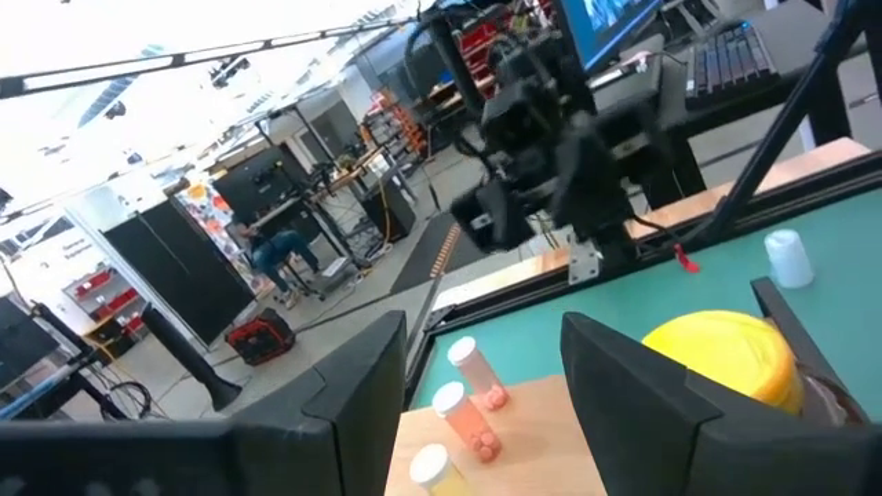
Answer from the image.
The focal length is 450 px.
Operator: If the arm is centered on the yellow-lidded jar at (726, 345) and needs to be centered on the small pink-capped medicine bottle at (455, 407), does it move left or right in the camera view? Format: JSON
Robot: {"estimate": "left"}
Operator: From the camera's view, the space between the small pink-capped medicine bottle at (455, 407) and the yellow-lidded jar lies on which side of the yellow-lidded jar, right or left? Format: JSON
Robot: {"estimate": "left"}
Operator: If the rule is 'grab the yellow-lidded jar unless it is closer to the camera than the small pink-capped medicine bottle at (455, 407)', should the yellow-lidded jar be grabbed? Format: JSON
Robot: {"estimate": "no"}
